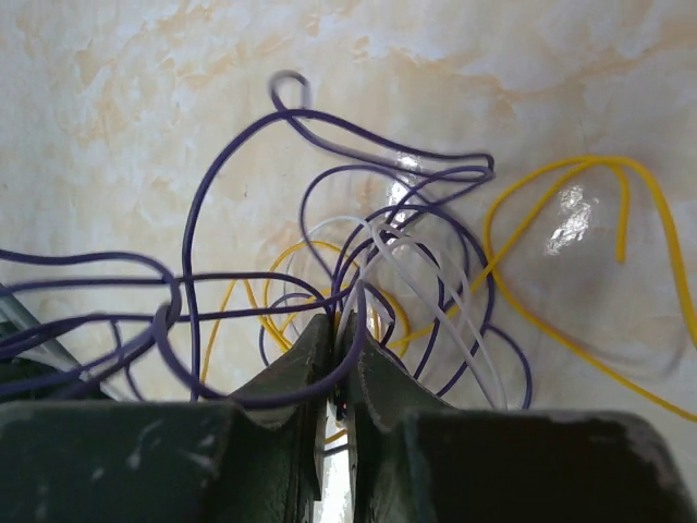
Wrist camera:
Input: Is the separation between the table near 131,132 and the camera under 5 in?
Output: No.
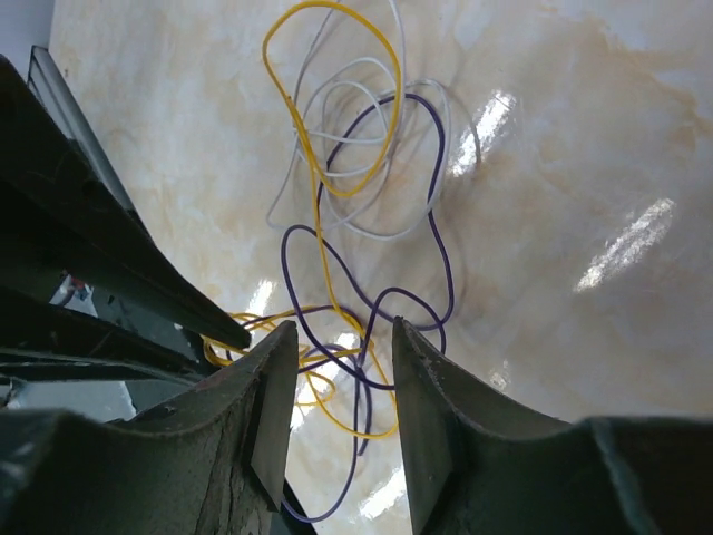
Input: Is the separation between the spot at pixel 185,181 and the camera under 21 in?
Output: Yes.
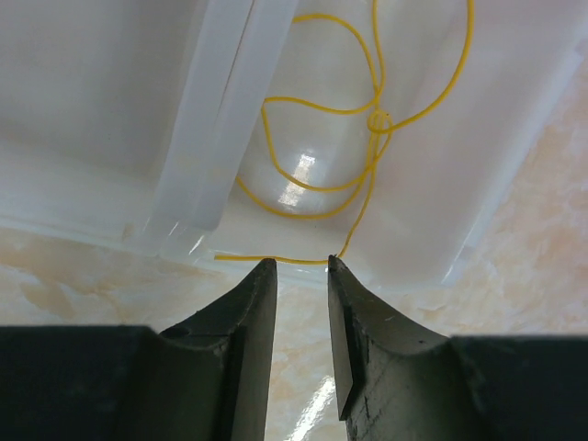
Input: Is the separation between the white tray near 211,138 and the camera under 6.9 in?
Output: Yes.
